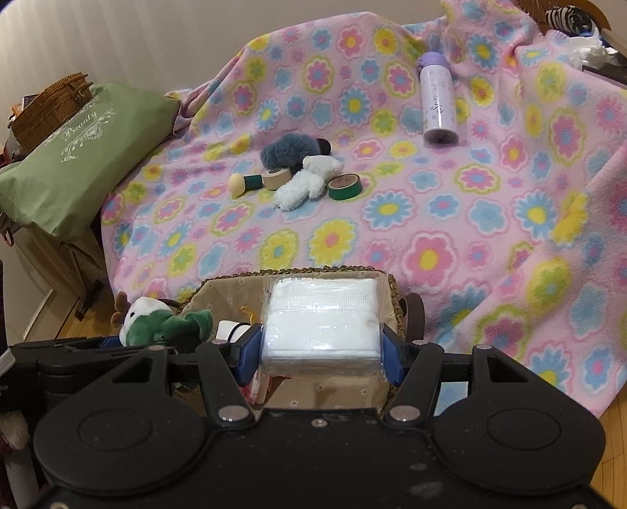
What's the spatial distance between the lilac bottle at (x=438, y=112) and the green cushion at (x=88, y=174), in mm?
about 671 millimeters
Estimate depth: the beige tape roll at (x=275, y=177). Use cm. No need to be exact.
about 46 centimeters
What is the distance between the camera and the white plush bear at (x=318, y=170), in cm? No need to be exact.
about 41 centimeters
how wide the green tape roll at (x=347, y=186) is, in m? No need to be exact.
about 0.05 meters
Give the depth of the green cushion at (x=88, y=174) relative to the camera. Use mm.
about 436 millimeters
